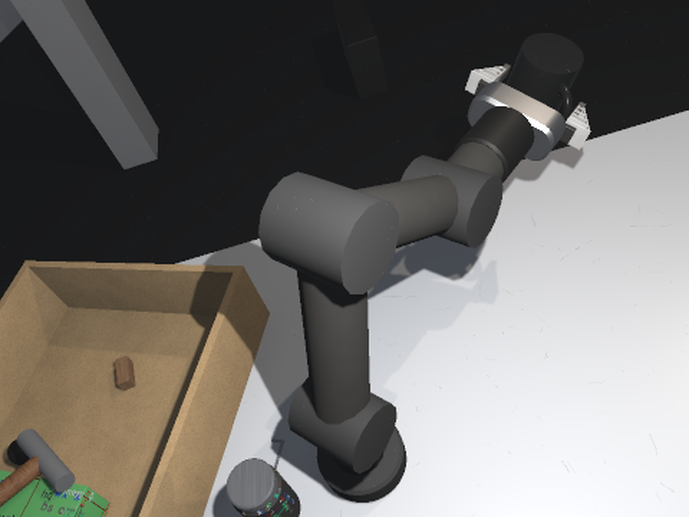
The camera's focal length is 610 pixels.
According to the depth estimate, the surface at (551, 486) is 0.695 metres from the camera.
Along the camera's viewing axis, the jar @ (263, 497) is 0.652 metres out.
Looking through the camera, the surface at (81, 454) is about 0.857 metres away.
